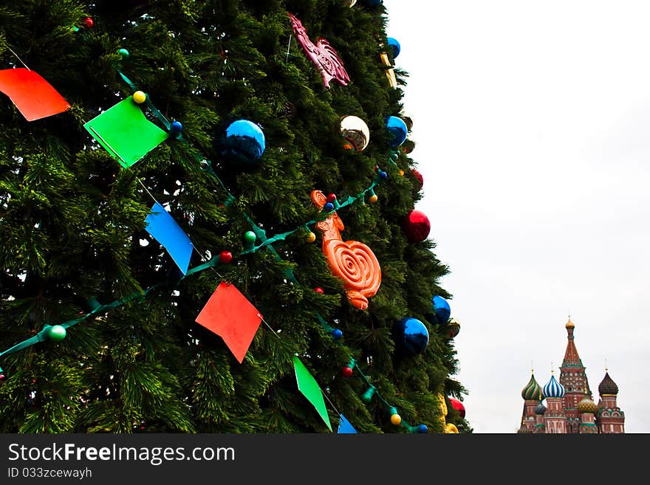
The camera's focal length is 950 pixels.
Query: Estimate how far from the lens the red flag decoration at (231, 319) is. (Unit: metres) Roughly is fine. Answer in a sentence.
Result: The depth of the red flag decoration at (231, 319) is 4.8 m.
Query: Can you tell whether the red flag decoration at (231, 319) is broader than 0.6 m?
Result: no
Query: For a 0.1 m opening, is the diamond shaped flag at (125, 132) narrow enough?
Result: no
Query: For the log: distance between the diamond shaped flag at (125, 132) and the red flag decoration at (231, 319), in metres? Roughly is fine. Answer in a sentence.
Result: The actual distance between the diamond shaped flag at (125, 132) and the red flag decoration at (231, 319) is close to 1.1 m.
